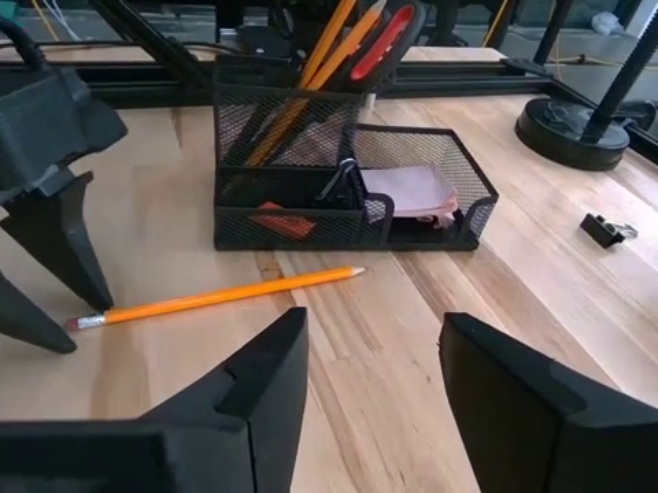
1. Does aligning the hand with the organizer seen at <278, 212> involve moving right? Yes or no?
No
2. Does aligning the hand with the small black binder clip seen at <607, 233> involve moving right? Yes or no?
Yes
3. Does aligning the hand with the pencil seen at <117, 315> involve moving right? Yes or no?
No
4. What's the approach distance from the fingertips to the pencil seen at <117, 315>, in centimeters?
Around 13.3cm
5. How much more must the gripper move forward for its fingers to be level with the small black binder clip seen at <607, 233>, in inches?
Around 10.8in
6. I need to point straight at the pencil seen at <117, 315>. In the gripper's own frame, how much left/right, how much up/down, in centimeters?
Left by 14.0cm and down by 7.3cm
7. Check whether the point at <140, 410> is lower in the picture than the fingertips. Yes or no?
Yes
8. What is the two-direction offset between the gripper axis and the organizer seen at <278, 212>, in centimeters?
Left by 5.1cm and down by 2.9cm
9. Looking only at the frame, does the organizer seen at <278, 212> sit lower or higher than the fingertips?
Higher
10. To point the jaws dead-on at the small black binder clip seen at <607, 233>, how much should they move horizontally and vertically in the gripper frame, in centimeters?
Right by 22.8cm and down by 7.0cm
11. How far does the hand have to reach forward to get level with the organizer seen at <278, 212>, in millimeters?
Around 195mm
